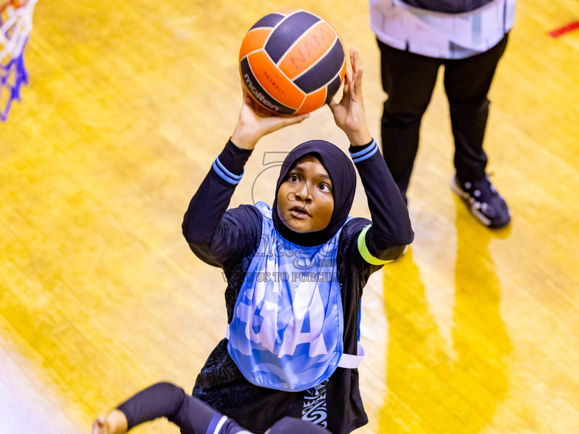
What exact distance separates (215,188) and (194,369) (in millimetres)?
1864

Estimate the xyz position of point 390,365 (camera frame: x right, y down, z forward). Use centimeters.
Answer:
(36, 53, 512)

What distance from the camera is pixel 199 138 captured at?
6503 mm

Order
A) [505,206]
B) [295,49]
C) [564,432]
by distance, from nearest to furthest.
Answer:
[295,49], [564,432], [505,206]

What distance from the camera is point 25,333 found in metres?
5.09

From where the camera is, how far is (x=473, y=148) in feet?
19.1

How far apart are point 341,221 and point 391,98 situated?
1741 millimetres

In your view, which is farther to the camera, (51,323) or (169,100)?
(169,100)

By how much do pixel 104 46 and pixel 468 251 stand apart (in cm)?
243

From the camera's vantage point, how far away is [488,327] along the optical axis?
17.6ft

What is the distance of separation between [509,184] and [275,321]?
3046 millimetres

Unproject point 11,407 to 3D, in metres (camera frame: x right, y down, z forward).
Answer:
(-0.91, 0.63, 4.71)

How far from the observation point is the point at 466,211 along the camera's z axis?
242 inches

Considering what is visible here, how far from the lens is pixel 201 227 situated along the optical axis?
321 cm

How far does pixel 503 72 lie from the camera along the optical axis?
288 inches

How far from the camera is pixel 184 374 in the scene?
495 cm

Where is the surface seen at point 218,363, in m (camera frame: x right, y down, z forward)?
(-0.19, 0.39, 3.83)

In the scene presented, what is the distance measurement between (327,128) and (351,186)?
3.08m

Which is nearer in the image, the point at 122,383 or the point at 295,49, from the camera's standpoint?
the point at 295,49

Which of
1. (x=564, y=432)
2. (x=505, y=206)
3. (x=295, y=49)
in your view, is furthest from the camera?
(x=505, y=206)

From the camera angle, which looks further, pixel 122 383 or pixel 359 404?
pixel 122 383

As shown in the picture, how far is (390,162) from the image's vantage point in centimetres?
549

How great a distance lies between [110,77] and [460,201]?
6.24ft
